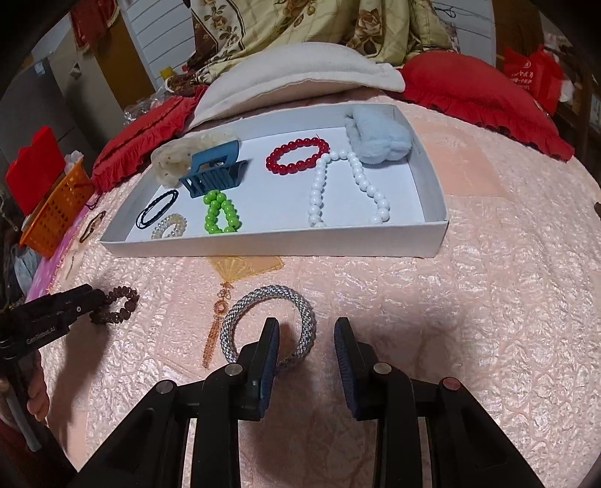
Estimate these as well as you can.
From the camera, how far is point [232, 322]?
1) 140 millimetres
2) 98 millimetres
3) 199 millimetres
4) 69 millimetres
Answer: 1
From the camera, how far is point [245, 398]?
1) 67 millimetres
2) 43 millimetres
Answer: 1
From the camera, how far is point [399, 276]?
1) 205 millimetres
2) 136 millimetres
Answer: 2
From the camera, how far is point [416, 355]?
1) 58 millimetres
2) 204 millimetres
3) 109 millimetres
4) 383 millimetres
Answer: 3
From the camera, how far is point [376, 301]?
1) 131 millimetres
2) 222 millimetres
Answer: 1
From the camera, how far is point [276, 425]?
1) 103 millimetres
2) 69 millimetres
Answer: 1
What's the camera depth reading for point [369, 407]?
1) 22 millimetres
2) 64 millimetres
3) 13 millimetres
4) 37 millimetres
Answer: 2
